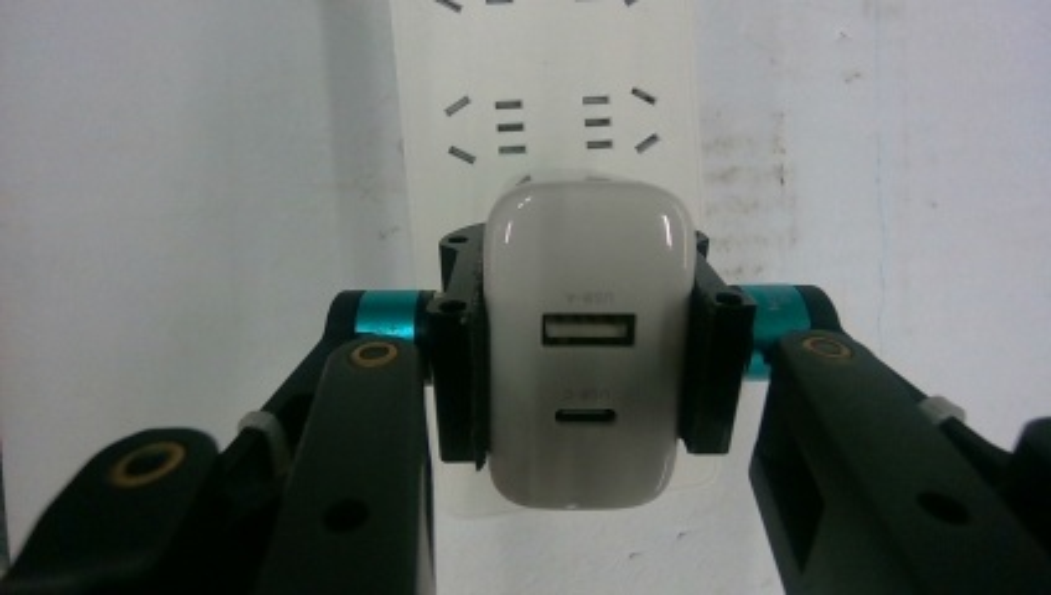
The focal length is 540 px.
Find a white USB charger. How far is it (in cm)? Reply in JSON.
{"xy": [583, 249], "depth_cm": 8.8}
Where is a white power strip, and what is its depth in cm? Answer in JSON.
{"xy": [546, 75], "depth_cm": 15.3}
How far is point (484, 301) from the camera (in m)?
0.091
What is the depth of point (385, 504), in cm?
5.0
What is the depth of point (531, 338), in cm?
9.0
